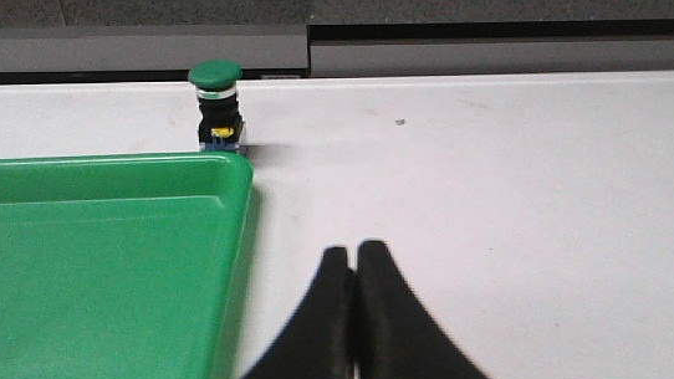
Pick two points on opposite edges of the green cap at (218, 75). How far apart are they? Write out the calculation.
Physical size ~ 3.6 cm
Opposite edges: (189, 75), (241, 75)
Size in the image = 241 - 189 = 52 px
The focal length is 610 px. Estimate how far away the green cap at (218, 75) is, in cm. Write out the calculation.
Distance from the camera = focal length * physical size / size in the image = 610 * 3.6 / 52 = 42.2 cm
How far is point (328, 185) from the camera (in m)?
0.443
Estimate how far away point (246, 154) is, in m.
0.481
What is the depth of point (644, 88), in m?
0.571
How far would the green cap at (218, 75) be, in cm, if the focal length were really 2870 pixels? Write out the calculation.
Distance from the camera = focal length * physical size / size in the image = 2870 * 3.6 / 52 = 198.7 cm
